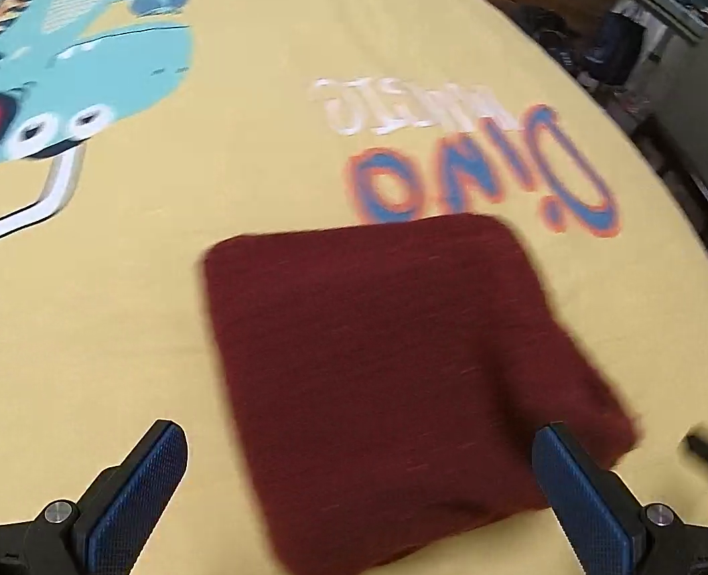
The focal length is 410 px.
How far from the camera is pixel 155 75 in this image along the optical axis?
430 millimetres

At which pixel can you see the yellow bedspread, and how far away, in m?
(18, 355), 0.241 m

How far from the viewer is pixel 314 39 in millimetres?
516

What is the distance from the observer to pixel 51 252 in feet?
0.942

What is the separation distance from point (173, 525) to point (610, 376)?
362 mm

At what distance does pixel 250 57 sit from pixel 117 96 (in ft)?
0.587

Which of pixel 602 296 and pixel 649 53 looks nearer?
pixel 602 296

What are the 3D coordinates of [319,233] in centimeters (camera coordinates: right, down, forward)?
(-2.6, -4.0, 30.3)

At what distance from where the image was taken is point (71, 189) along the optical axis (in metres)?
0.324

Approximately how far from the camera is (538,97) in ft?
1.773

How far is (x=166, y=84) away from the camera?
0.422m

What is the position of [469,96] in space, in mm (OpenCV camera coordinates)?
(153, -259, 496)

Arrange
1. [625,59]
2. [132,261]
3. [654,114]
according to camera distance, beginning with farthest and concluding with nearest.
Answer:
[625,59], [654,114], [132,261]

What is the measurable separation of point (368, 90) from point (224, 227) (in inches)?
10.18

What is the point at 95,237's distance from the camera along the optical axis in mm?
301

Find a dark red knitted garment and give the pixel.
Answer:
[400, 381]

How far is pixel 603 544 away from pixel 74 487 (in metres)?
0.294

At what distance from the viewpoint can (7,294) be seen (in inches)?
10.31

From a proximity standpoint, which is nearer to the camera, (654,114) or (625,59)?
(654,114)
